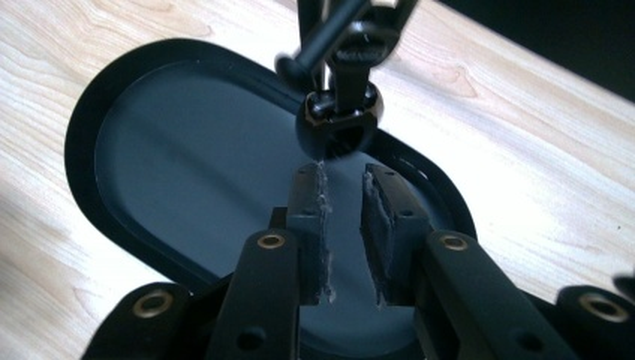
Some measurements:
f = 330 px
lens-to-point (361, 314) distance: 9.1 inches
range to point (424, 230): 3.0 inches
point (485, 177) observed depth: 9.8 inches
Euclidean point (485, 177)–point (514, 59): 4.1 inches
estimated depth of point (514, 59): 10.4 inches
